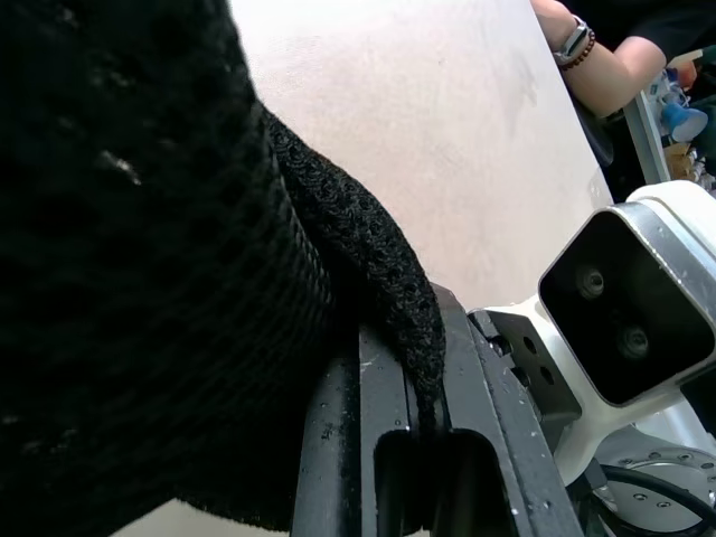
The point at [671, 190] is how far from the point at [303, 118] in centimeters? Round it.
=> 16 cm
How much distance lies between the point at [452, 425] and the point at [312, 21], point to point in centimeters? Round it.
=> 23 cm
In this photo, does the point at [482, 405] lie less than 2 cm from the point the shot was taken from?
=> No
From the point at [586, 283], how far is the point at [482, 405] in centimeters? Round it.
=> 8 cm
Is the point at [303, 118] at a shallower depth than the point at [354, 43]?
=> Yes
